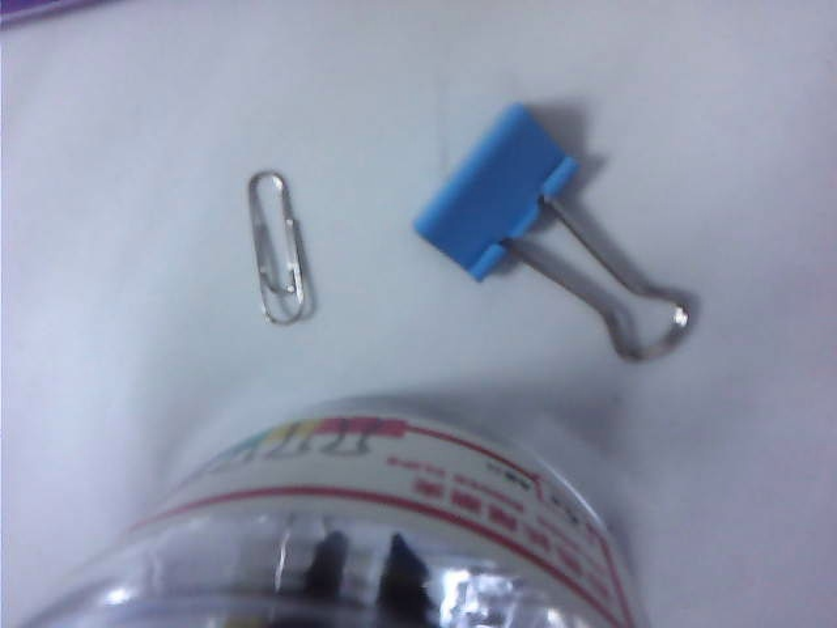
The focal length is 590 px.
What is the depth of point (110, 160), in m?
0.111
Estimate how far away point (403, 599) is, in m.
0.069
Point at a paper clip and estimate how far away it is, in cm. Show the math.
Location: (277, 247)
Edges: (268, 172), (286, 324)
Span in the image = √((286 - 268)² + (324 - 172)²) = 153 px
Actual span ≈ 2.8 cm
Depth = focal length · actual span / span in the image = 590 · 2.8 / 153 = 10.8 cm
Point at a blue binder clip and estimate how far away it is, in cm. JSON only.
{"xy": [504, 190], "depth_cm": 9.7}
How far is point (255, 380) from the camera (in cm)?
11.5
